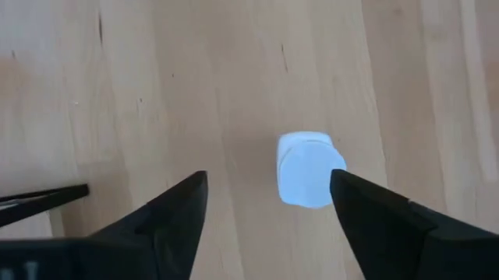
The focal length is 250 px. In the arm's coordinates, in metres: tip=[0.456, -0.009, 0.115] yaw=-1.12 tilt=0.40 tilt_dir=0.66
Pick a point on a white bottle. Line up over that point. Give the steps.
White bottle: at (309, 169)
Where the gripper would land: (273, 171)
Error right in the picture: about 0.020 m
Error up in the picture: about 0.002 m
Picture right, in the arm's axes = (cos(yaw), sin(yaw)) = (cos(-1.12), sin(-1.12)) = (0.436, -0.900)
Picture up, in the arm's axes = (-sin(yaw), cos(yaw)) = (0.900, 0.436)
Move = error right * picture right + error up * picture up = 0.020 * (0.436, -0.900) + 0.002 * (0.900, 0.436) = (0.011, -0.017) m
New position = tip + move = (0.456, -0.009) + (0.011, -0.017) = (0.467, -0.026) m
Length of the move = sqrt(0.011^2 + (-0.017)^2) = 0.02025 m
Already lined up (within 0.02 m)? 0.02025 >= 0.02, so no
